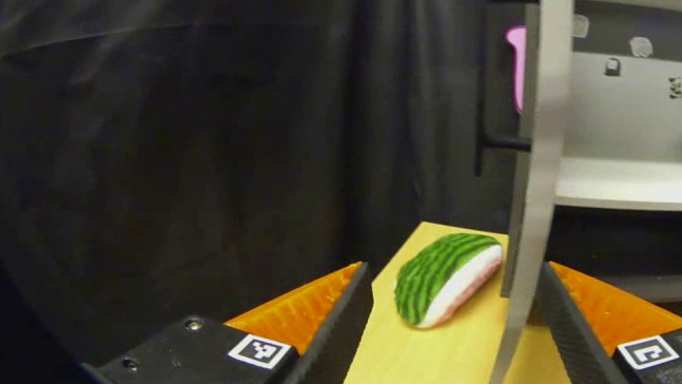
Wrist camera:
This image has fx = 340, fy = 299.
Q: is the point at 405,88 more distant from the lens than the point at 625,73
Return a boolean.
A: True
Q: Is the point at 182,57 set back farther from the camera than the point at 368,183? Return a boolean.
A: False
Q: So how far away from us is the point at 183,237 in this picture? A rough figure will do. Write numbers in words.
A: Forty-eight centimetres.
